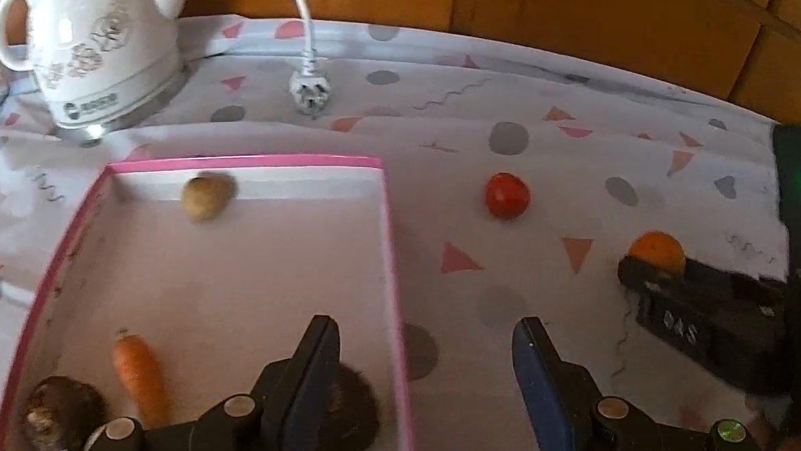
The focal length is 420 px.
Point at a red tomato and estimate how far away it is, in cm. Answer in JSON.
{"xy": [504, 192], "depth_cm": 25.5}
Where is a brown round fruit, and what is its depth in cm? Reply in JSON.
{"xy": [205, 195], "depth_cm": 21.7}
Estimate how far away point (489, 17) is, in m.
0.402
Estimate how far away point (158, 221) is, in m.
0.221
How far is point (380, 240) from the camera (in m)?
0.233
